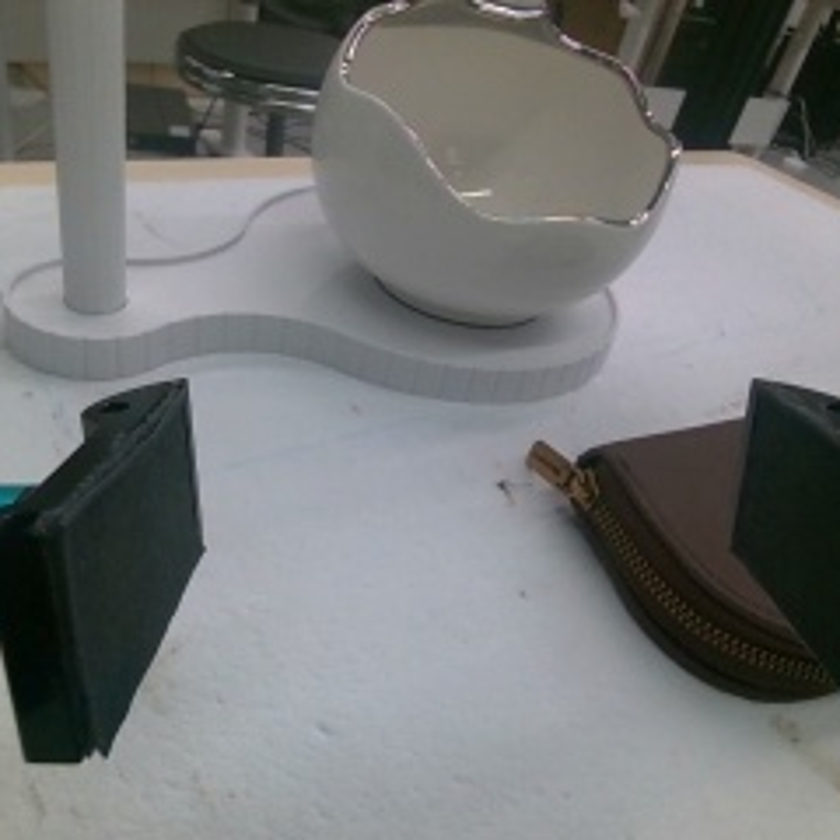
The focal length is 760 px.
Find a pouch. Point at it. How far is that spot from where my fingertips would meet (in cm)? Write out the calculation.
Where the fingertips would meet: at (469, 462), depth ≈ 11.2 cm
Pouch: at (649, 488), depth ≈ 21.6 cm
Ahead = object depth - fingertip depth = 21.6 - 11.2 = 10.4 cm
Right of the fingertips ≈ 6.1 cm
Down from the fingertips ≈ 1.4 cm
Distance = sqrt(ahead^2 + right^2 + down^2) = sqrt(10.4^2 + 6.1^2 + 1.4^2) = 12.1 cm
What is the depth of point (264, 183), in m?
0.39
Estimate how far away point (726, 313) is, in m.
0.39
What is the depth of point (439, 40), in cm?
29.4
